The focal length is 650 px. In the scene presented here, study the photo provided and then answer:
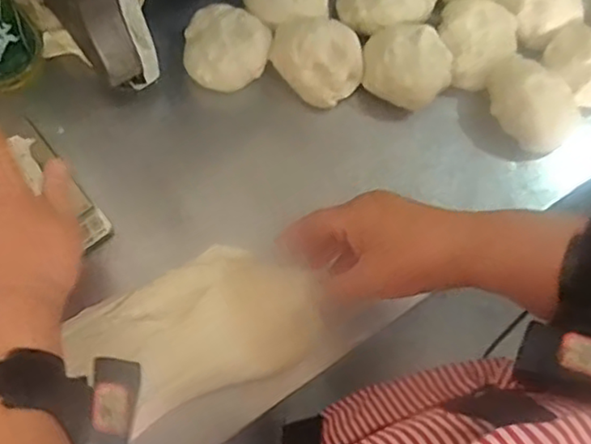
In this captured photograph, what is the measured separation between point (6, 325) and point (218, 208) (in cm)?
31.6

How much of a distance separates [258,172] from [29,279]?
0.29m

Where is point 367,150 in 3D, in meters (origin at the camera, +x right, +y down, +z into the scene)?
(0.060, -0.061, 0.577)

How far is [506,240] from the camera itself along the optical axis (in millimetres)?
389

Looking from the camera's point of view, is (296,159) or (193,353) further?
(296,159)

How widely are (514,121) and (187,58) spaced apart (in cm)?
27.9

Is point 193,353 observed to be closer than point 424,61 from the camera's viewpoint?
Yes

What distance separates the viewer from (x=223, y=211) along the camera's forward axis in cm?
64.2

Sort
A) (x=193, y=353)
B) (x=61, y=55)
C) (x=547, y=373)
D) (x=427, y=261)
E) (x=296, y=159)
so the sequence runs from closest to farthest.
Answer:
(x=547, y=373), (x=427, y=261), (x=193, y=353), (x=61, y=55), (x=296, y=159)

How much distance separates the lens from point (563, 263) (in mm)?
378

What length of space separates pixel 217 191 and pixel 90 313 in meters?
0.22

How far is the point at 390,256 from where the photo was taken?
411 millimetres

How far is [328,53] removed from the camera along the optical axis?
1.799 feet

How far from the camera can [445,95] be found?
0.59 meters

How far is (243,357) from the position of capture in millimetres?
466

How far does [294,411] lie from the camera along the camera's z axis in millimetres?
1282

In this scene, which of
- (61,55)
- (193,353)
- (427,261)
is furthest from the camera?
(61,55)

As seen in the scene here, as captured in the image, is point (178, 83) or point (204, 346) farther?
point (178, 83)

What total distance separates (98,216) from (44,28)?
0.18 meters

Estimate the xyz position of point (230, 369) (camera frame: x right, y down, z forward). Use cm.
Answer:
(-4.8, 10.7, 46.3)

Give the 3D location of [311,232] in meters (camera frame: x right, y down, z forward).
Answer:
(0.009, 0.008, 0.442)

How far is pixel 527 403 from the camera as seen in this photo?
13.35 inches

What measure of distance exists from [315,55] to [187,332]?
25.0 cm
